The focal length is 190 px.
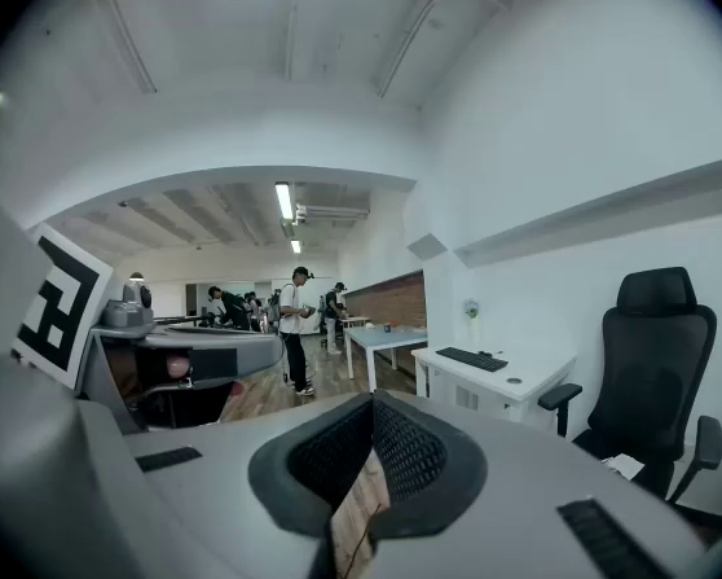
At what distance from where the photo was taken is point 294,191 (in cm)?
302.6

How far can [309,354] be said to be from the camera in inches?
161.88

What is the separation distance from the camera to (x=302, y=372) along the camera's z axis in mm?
2414

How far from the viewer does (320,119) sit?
1341mm

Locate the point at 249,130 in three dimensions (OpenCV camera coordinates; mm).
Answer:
(-912, -1258, 1206)

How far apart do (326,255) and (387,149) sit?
4.810m

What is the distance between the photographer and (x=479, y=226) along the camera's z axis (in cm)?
113.9

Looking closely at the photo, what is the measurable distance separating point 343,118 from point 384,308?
2.676 metres

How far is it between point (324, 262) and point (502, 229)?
18.031 feet

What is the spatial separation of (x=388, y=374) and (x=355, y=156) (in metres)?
2.672

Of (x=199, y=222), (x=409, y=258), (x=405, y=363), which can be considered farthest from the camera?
(x=199, y=222)

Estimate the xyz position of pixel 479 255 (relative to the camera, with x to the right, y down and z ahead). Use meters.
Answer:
(0.907, -0.264, 1.341)

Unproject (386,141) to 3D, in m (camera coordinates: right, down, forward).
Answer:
(0.200, -1.294, 1.473)

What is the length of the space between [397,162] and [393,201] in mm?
1011

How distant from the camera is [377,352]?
12.240 feet

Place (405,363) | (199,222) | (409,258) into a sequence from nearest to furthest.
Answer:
1. (409,258)
2. (405,363)
3. (199,222)

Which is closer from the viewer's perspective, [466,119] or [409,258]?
[466,119]

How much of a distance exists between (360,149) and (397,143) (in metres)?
0.384

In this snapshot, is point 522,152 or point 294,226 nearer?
point 522,152

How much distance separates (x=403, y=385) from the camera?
227.6cm

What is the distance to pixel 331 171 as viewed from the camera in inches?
54.48

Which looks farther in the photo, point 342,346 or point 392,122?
point 342,346

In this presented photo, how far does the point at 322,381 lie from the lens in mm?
2639
